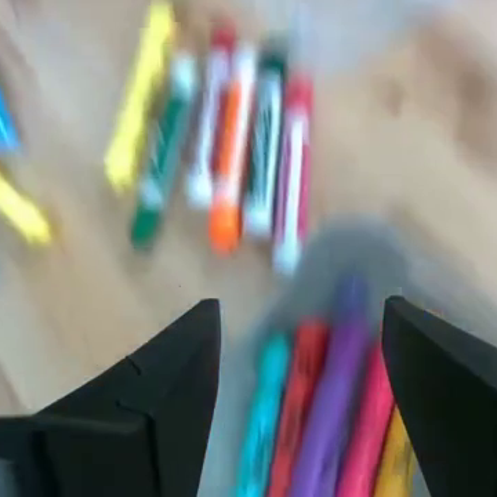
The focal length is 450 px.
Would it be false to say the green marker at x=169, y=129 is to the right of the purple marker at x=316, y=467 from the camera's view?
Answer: Yes
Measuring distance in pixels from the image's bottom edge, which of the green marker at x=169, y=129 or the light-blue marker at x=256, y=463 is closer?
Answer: The light-blue marker
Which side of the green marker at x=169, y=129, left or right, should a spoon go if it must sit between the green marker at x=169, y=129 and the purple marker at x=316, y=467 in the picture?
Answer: Right
